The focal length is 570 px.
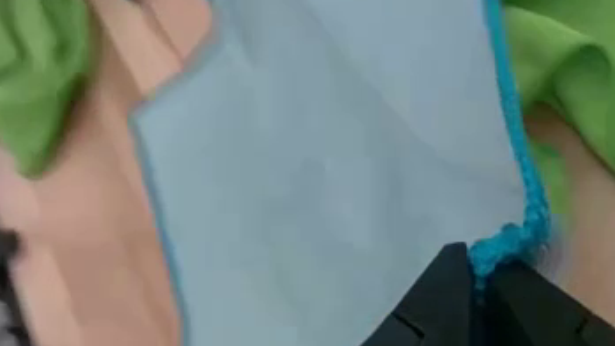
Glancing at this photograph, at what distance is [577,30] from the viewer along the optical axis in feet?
0.958

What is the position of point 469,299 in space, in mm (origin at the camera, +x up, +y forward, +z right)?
(-18, 77, 23)

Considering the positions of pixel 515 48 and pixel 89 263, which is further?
pixel 89 263

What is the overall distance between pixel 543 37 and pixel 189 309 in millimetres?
292

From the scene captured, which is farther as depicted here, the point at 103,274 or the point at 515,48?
the point at 103,274

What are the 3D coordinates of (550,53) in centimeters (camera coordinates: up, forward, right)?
(6.3, 28.1, 12.7)

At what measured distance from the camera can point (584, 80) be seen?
279mm

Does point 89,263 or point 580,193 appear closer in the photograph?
point 580,193

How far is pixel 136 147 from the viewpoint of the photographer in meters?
0.498

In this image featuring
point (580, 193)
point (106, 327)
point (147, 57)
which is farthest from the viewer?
point (147, 57)

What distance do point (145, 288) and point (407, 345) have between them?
0.409 m

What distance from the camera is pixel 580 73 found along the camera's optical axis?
0.916 feet

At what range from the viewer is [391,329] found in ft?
0.228

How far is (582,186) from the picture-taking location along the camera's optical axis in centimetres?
29.3

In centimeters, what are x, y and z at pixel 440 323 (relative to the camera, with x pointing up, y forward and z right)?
(-1.9, 7.0, 1.7)

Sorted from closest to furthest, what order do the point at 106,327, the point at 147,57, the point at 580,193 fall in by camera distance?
1. the point at 580,193
2. the point at 106,327
3. the point at 147,57

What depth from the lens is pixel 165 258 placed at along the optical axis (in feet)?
1.465

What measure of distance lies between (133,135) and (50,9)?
0.593ft

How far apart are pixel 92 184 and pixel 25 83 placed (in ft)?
0.360

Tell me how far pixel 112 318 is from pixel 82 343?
0.033m

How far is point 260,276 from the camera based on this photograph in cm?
38.3

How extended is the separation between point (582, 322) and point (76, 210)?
0.502 metres

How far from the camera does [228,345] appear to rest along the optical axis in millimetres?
383
